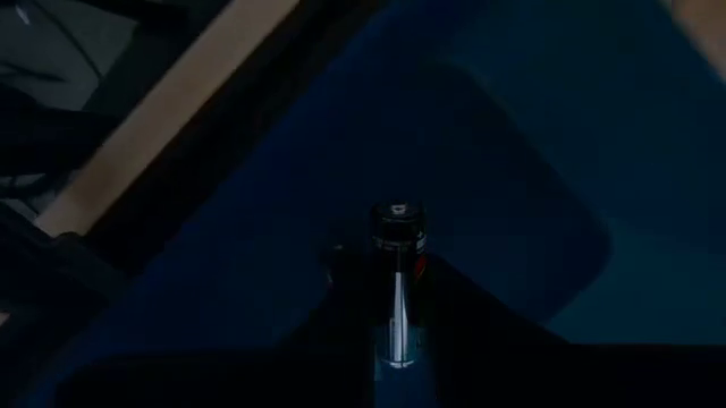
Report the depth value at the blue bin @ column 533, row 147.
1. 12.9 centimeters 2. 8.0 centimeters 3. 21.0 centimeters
1.
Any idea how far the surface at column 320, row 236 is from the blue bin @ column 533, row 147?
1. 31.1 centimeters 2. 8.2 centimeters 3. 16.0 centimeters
2.
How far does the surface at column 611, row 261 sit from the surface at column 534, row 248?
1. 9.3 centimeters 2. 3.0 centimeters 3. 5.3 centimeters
2.
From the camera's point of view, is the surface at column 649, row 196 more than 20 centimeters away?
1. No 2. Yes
1.
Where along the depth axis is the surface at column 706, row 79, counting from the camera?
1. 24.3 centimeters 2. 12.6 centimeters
2.
